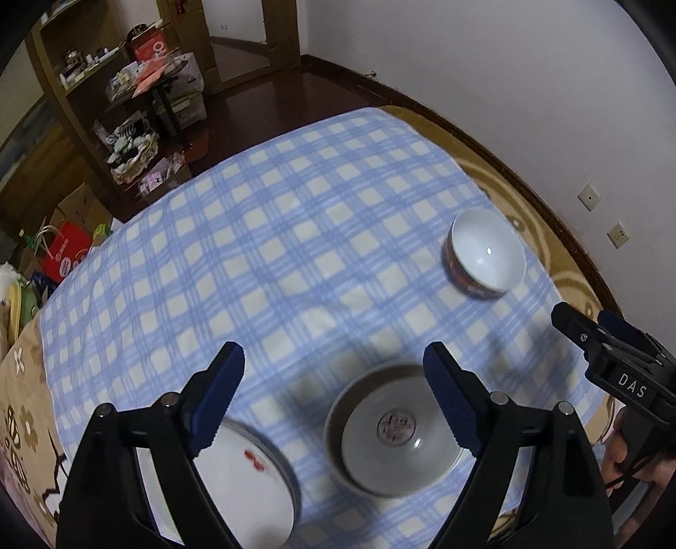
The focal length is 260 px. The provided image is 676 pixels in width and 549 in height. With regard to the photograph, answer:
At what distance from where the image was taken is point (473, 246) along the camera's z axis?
31.3cm

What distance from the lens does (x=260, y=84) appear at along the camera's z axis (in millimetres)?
1468

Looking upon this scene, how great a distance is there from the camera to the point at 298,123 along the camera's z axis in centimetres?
121.7

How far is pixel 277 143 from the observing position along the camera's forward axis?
404mm

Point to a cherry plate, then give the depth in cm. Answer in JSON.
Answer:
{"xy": [249, 473], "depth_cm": 20.8}

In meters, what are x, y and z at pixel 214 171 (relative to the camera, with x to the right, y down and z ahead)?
(-0.203, -0.177, 0.384)

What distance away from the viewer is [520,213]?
363 mm

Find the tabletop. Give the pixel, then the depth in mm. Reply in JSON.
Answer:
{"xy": [271, 262], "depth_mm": 317}

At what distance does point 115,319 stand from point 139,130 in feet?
3.801

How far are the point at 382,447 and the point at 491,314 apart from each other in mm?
200

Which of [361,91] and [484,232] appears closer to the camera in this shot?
[484,232]

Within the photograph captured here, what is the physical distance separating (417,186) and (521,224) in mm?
198

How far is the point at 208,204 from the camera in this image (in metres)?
0.358

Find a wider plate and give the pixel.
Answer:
(243, 497)

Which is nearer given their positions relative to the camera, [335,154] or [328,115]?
[335,154]

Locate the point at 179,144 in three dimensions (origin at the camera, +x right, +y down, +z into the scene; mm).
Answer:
(-833, -704, 1087)

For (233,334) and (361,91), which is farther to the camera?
(361,91)

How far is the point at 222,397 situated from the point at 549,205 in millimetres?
1283

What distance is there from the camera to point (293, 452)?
23.0cm

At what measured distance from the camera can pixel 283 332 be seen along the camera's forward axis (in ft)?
0.894
